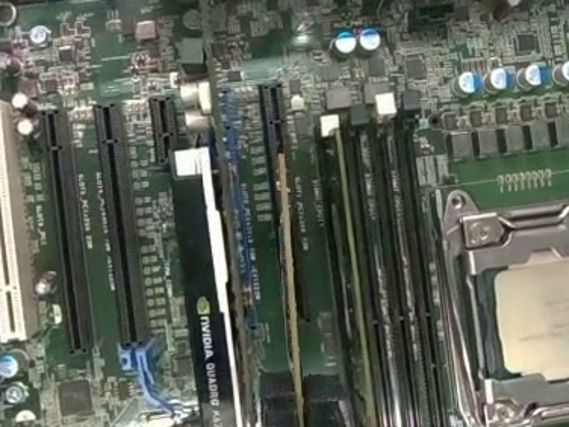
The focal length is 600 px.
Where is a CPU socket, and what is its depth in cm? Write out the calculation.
Location: (551, 339)
Opposite edges: (534, 206), (558, 422)
Apparent size = √((558 − 534)² + (422 − 206)²) = 217 px
Physical size ≈ 8.3 cm
Distance from the camera = focal length × physical size / apparent size = 600 × 8.3 / 217 = 22.9 cm
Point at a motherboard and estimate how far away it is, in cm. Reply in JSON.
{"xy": [301, 200], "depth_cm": 23.0}
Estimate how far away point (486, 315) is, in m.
0.230
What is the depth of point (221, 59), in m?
0.231
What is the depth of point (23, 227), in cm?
21.9
